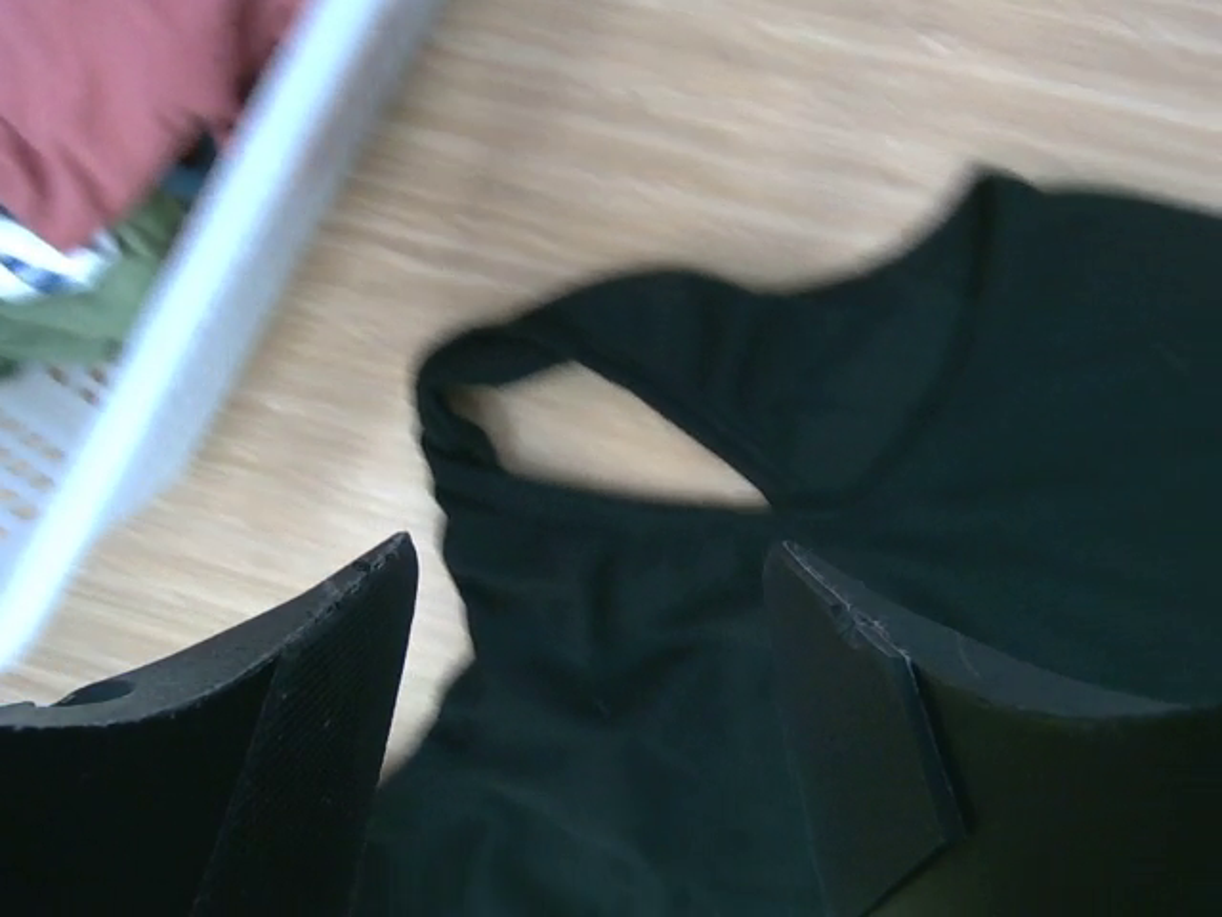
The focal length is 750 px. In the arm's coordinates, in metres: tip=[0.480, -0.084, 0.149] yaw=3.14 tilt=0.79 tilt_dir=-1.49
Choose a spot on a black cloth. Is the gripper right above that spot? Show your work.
Black cloth: pixel (978, 419)
Spot straight below the gripper: (628, 480)
Gap right in the image ≈ 0.125 m
Gap up in the image ≈ 0.023 m
Image right, in the arm's axes = (cos(yaw), sin(yaw)) = (cos(3.14), sin(3.14)) = (-1.000, 0.002)
Image up, in the arm's axes = (-sin(yaw), cos(yaw)) = (-0.002, -1.000)
Move = gap right × image right + gap up × image up = 0.125 × (-1.000, 0.002) + 0.023 × (-0.002, -1.000) = (-0.125, -0.023) m
Target = tip + move = (0.480, -0.084) + (-0.125, -0.023) = (0.355, -0.107) m
Length of the move = √((-0.125)² + (-0.023)²) = 0.127 m
Lined up (within 0.02 m)? 0.127 ≥ 0.02, so no
